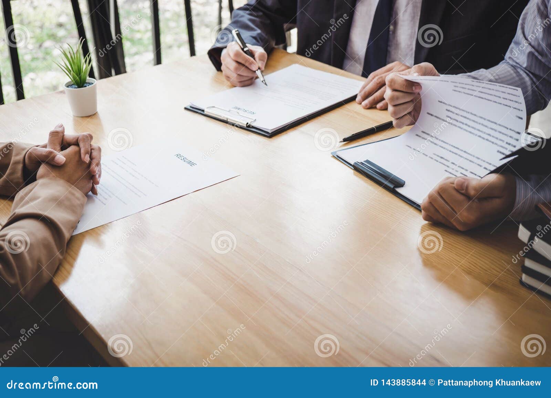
Need to know how long the black clipboard at <257, 130> is before moving on. In centimetres, please.
31.7
Could you tell me how long the printed document at <450, 135> is in the real world, in centimetres?
28.4
How far into the scene is the pen held in hand at <247, 53>, counting from the camera, in centimetres?
126.1
Would the pen held in hand at <247, 53> go between two walls 3 centimeters apart?
yep
How about the printed document at <450, 135>, does it exceed 30 centimeters across?
nope
